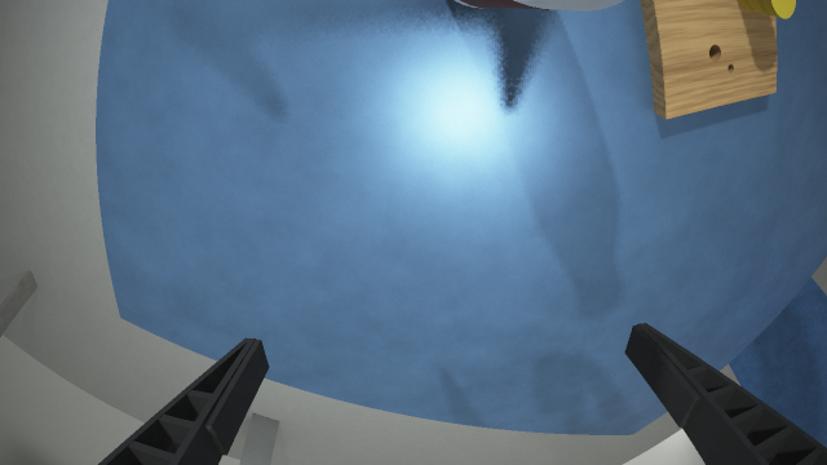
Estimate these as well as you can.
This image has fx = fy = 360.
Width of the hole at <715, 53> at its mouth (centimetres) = 1.0
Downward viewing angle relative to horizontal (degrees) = 55
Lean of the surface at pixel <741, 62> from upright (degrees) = 90
